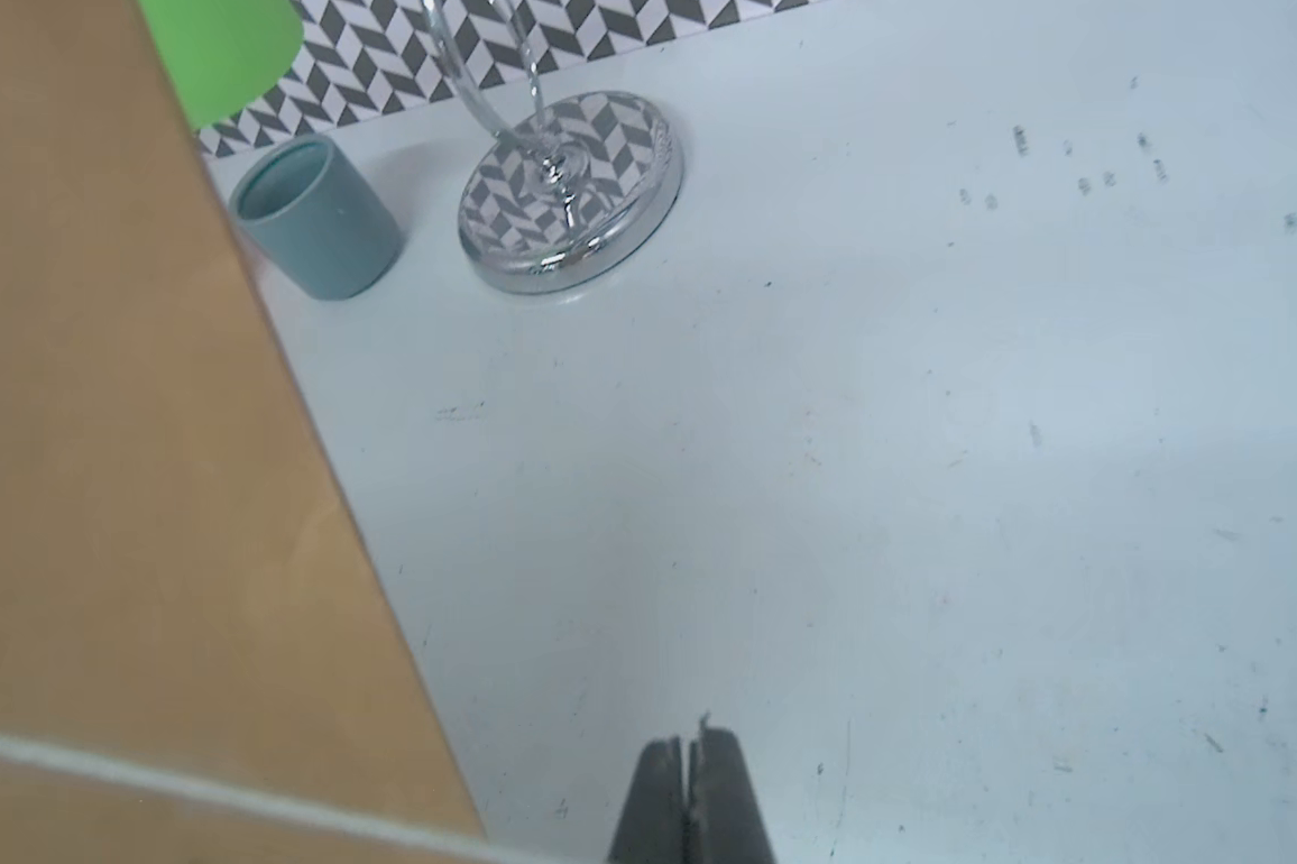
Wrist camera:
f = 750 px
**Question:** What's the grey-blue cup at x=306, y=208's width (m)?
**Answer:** 0.098 m

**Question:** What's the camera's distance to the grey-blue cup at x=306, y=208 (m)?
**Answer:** 0.438 m

